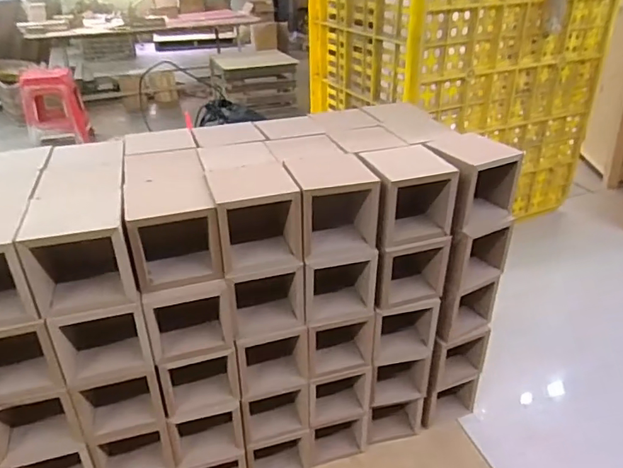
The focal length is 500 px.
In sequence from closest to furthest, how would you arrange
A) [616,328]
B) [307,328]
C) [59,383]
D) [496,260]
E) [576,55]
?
[59,383] < [307,328] < [496,260] < [616,328] < [576,55]

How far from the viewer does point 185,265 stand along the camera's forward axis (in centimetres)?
39.3

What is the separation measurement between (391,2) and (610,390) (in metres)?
0.584

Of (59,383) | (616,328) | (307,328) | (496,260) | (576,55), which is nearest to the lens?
(59,383)

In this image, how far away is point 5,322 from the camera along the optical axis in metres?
0.328

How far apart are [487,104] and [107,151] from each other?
0.575m

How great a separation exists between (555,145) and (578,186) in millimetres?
266

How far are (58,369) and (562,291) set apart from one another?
0.712m

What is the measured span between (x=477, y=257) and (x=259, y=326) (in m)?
0.225

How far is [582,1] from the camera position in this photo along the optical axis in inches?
29.74

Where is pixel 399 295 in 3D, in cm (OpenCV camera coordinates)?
(8.2, 5.7, 46.2)

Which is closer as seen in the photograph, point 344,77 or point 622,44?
point 344,77

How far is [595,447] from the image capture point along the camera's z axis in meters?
0.528

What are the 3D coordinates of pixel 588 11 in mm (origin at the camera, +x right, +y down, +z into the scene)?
(427, -343, 768)

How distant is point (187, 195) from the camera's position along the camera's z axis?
0.360 meters

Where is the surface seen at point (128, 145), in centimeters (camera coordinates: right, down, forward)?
(-16.6, -8.0, 45.3)

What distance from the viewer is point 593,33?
0.794 m

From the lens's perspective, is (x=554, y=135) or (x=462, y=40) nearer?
(x=462, y=40)

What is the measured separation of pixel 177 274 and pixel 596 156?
1.018 metres

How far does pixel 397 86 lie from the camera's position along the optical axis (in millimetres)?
740

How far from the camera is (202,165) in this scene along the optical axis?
406 mm

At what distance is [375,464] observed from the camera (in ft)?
1.645
